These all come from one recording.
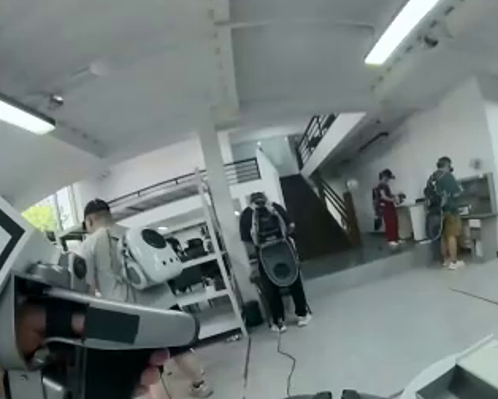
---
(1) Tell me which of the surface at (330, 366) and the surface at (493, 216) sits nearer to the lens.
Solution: the surface at (330, 366)
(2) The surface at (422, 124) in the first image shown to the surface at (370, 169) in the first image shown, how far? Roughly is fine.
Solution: approx. 1.8 m
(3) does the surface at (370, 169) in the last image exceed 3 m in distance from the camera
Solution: yes
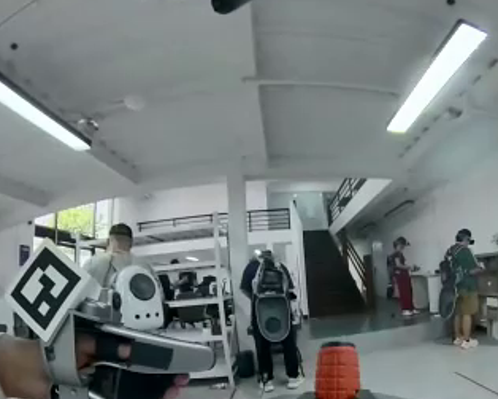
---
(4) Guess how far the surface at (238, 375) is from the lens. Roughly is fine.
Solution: approx. 2.4 m
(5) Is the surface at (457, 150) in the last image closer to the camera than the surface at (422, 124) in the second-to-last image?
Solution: yes
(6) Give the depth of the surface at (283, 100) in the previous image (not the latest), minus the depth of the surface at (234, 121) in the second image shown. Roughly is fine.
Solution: 0.6 m
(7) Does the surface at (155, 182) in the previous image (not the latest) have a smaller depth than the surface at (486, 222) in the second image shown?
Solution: no
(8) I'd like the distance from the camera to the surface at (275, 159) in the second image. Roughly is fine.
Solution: approx. 3.3 m
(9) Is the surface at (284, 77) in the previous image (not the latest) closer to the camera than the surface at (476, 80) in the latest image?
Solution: no
